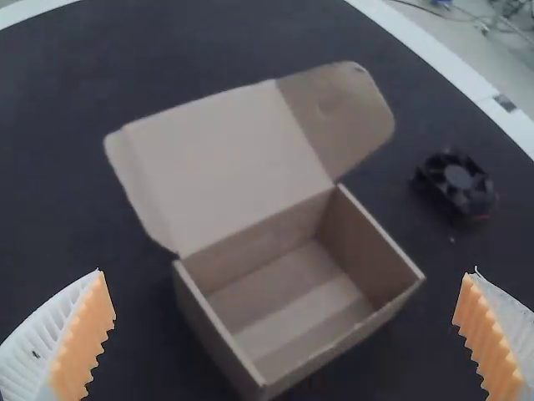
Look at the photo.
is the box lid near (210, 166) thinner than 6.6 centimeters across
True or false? false
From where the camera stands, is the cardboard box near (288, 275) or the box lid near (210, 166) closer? the box lid
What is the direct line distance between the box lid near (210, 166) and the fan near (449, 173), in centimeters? 32.6 centimeters
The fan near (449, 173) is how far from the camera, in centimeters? 56.3 centimeters
